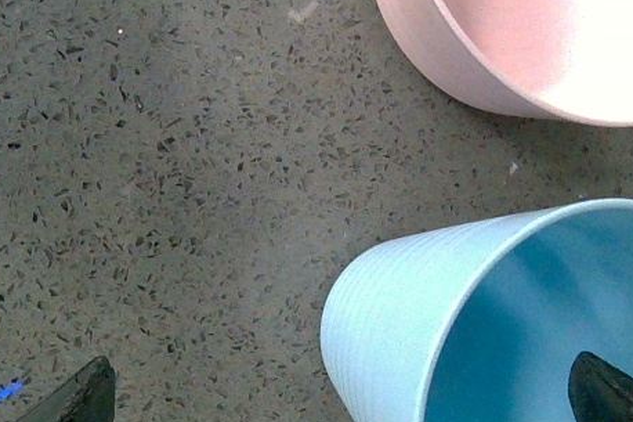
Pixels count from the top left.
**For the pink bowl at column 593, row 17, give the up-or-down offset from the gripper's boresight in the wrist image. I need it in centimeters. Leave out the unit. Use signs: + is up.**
4.5

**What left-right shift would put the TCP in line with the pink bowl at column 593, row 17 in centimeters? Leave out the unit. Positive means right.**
9.0

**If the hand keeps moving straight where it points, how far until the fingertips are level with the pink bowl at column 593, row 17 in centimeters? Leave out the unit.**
11.7

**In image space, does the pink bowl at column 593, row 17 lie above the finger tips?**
yes

